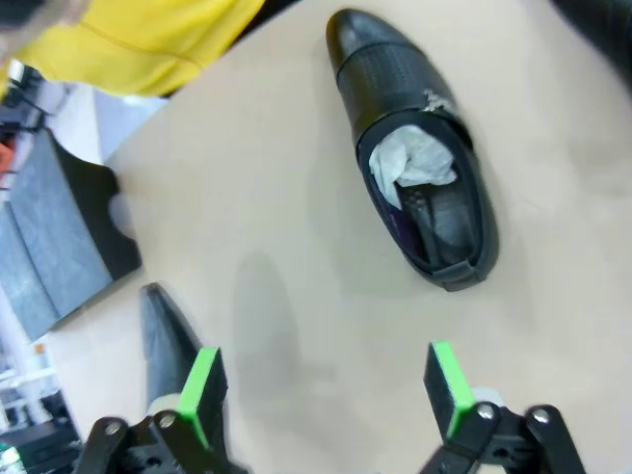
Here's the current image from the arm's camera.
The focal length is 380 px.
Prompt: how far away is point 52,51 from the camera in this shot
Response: 359 mm.

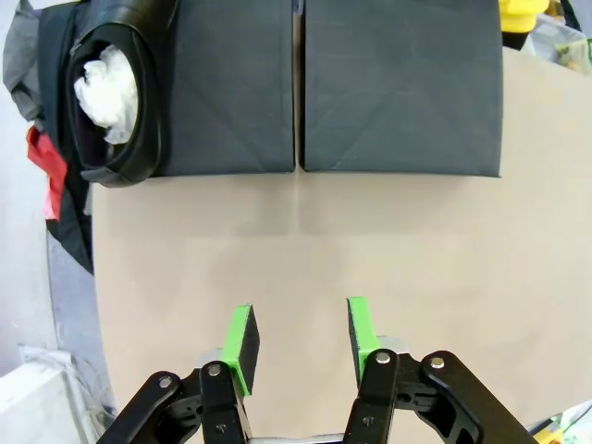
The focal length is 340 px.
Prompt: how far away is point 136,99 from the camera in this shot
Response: 234 mm.

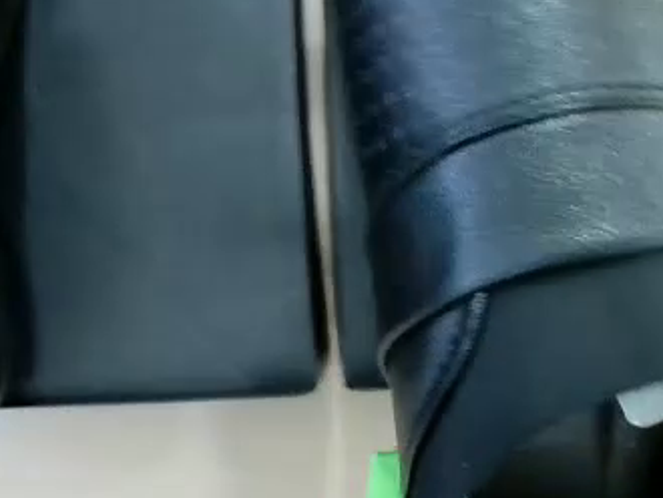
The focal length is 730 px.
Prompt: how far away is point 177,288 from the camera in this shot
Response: 286 mm.

